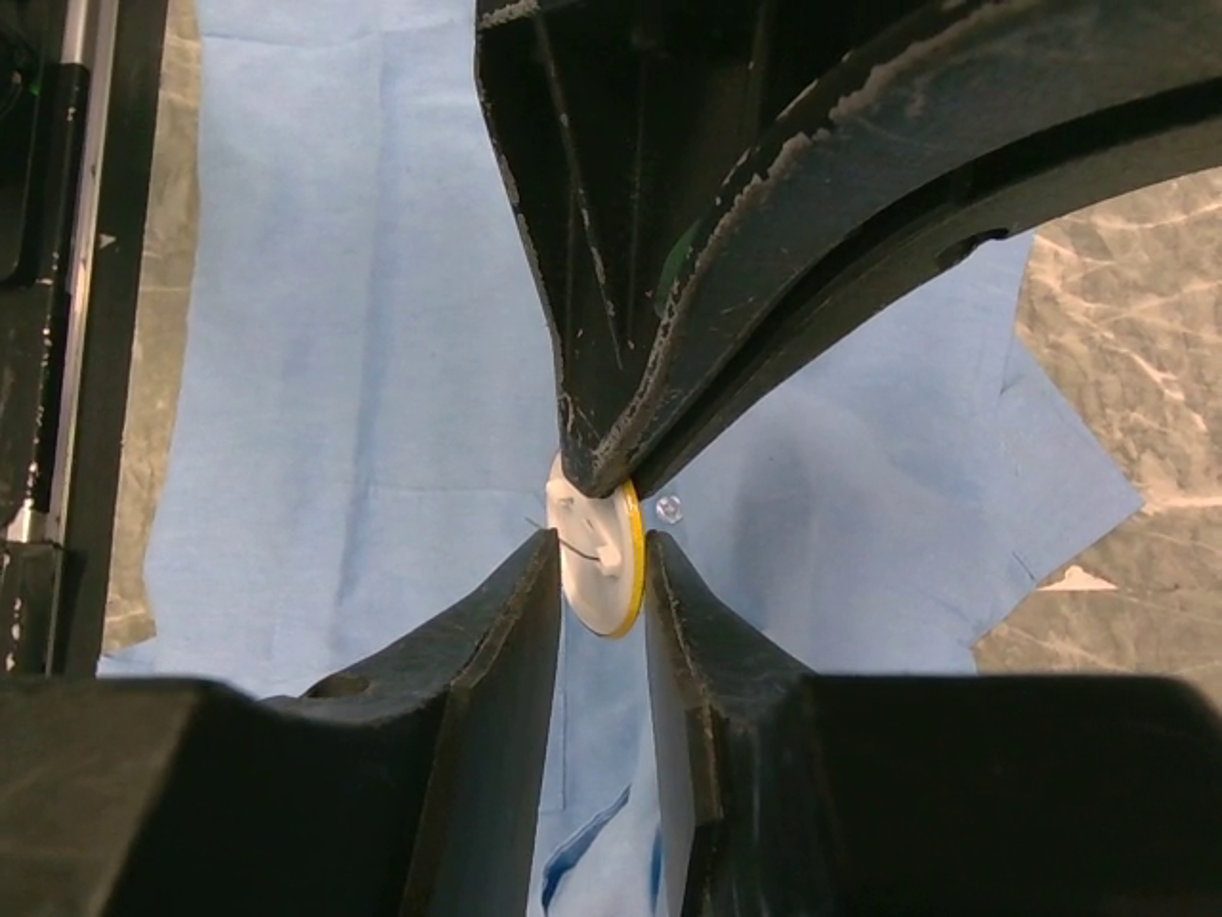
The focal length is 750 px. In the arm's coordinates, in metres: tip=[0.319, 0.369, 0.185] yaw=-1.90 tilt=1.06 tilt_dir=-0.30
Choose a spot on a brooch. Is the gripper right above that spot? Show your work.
Brooch: at (594, 545)
Going straight down, the gripper lands at: (597, 547)
Error right in the image: about 0.000 m
Error up in the image: about 0.000 m
Image right, in the arm's axes = (cos(yaw), sin(yaw)) = (cos(-1.90), sin(-1.90)) = (-0.323, -0.946)
Image up, in the arm's axes = (-sin(yaw), cos(yaw)) = (0.946, -0.323)
Move = error right * image right + error up * image up = 0.000 * (-0.323, -0.946) + 0.000 * (0.946, -0.323) = (0.000, 0.000) m
Goal = tip + move = (0.319, 0.369) + (0.000, 0.000) = (0.319, 0.369) m
Distance to move = sqrt(0.000^2 + 0.000^2) = 0.000 m
Lined up (within 0.02 m)? 0.000 < 0.02, so yes
